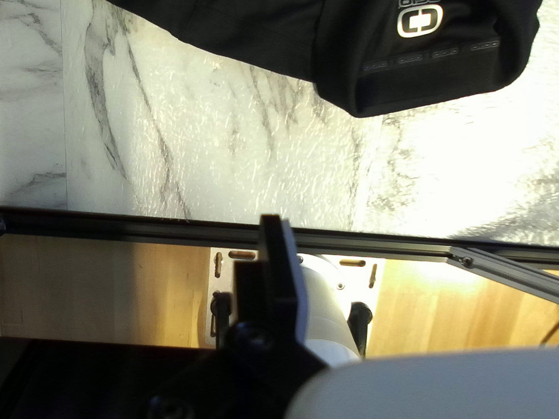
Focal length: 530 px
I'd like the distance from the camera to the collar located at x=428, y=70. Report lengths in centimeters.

51

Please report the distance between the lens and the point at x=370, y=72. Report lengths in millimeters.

505

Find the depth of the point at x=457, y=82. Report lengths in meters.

0.51

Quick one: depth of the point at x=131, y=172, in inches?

21

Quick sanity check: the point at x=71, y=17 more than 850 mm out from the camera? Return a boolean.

false

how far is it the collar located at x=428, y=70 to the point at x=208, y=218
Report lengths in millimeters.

250

